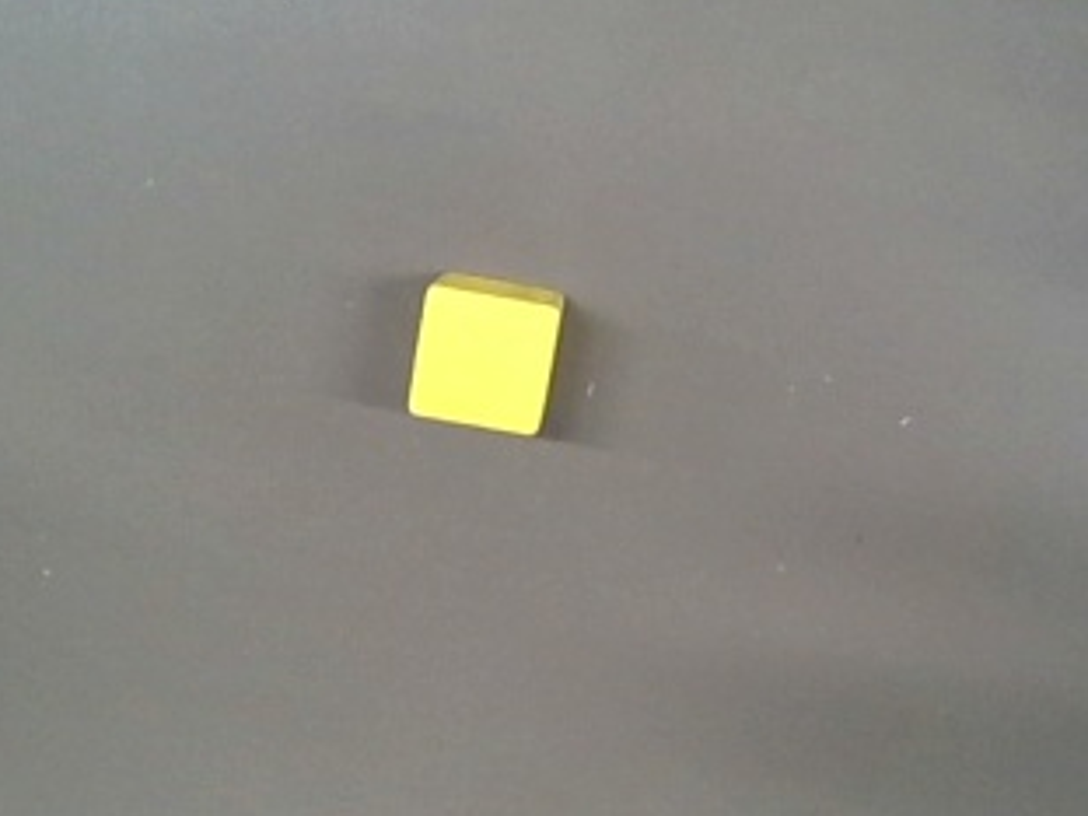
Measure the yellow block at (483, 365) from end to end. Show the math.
Actual span ≈ 5.3 cm
Opposite edges: (473, 423), (498, 282)
Span in the image = √((498 - 473)² + (423 - 282)²) = 143 px
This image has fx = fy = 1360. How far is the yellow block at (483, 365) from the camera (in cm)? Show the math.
Distance from the camera = focal length × actual span / span in the image = 1360 × 5.3 / 143 = 50.4 cm
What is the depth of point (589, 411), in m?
0.553
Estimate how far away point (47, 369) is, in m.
0.551
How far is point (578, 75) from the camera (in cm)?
52.7
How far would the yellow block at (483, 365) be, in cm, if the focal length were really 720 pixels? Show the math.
Distance from the camera = focal length × actual span / span in the image = 720 × 5.3 / 143 = 26.7 cm
